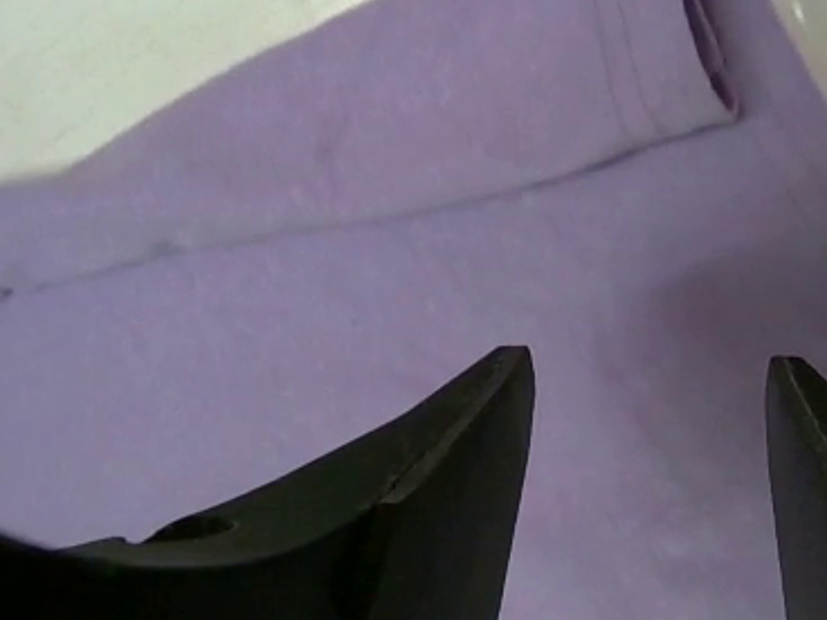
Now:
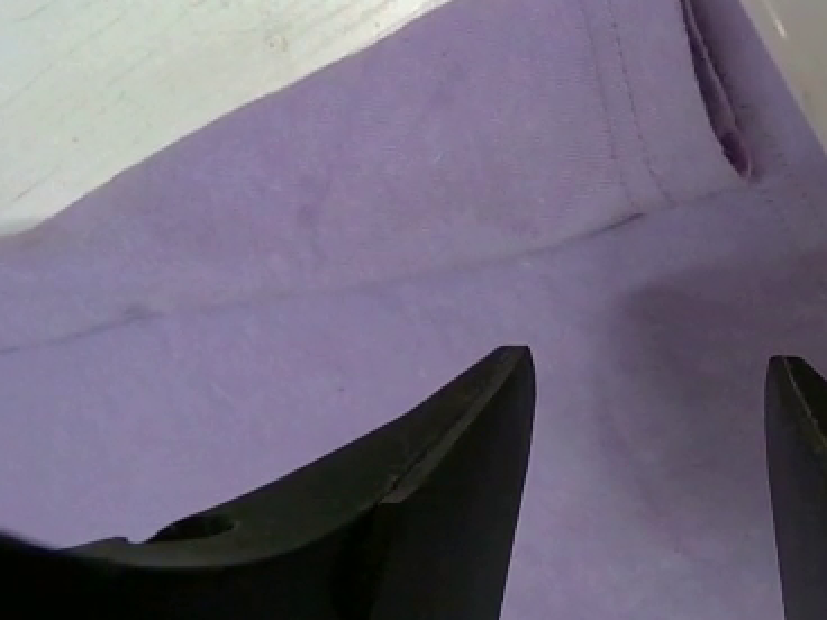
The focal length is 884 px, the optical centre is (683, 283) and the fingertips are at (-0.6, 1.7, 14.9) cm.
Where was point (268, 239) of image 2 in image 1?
[288, 174]
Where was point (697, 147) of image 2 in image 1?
[688, 82]
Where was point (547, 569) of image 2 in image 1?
[547, 496]
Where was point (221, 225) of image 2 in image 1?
[245, 162]
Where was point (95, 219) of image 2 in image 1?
[127, 157]
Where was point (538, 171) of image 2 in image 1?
[540, 107]
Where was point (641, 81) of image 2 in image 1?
[636, 21]
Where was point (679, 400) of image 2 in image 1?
[673, 332]
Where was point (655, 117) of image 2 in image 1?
[648, 55]
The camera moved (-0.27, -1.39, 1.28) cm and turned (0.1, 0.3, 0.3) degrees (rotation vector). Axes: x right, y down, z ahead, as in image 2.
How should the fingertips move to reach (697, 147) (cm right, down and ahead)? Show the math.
In image 1: (688, 82)
Lens distortion: small
Corrected for the turn = (688, 82) rotated by (-0.1, -0.3, -0.3) degrees = (682, 84)
Disparity in y = 84 - 147 = -63 px
Pixels from centre = 84 - 283 = -199 px
Depth = (focal length * move down - pixels from centre * move ahead) / disparity = (884 * (-1.39) - (-199) * 1.28) / (-63) = (-1228.76 - (-254.72)) / (-63) = -974.04 / (-63) = 15.5 cm
Right of the camera = (x - centre x) * depth / focal length = (697 - 683) * 15.5 / 884 = 0.2 cm
Down from the camera = (y - centre y) * depth / focal length = (147 - 283) * 15.5 / 884 = -2.4 cm
Offset = (right, down, depth) - fingertips = (0.2, -2.4, 15.5) - (-0.6, 1.7, 14.9) = (0.8, -4.1, 0.6) cm
Would the fingertips close on that exact spot? no
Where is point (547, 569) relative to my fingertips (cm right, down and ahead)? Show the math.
In image 1: (547, 496)
Lens distortion: small
Corrected for the turn = (547, 496) rotated by (-0.1, -0.3, -0.3) degrees = (543, 499)
Disparity in y = 499 - 569 = -70 px
Pixels from centre = 499 - 283 = 216 px
Depth = (focal length * move down - pixels from centre * move ahead) / disparity = (884 * (-1.39) - 216 * 1.28) / (-70) = (-1228.76 - 276.48) / (-70) = -1505.24 / (-70) = 21.5 cm
Right of the camera = (x - centre x) * depth / focal length = (547 - 683) * 21.5 / 884 = -3.3 cm
Down from the camera = (y - centre y) * depth / focal length = (569 - 283) * 21.5 / 884 = 7.0 cm
Offset = (right, down, depth) - fingertips = (-3.3, 7.0, 21.5) - (-0.6, 1.7, 14.9) = (-2.7, 5.3, 6.6) cm
Would the fingertips close on that exact spot? no
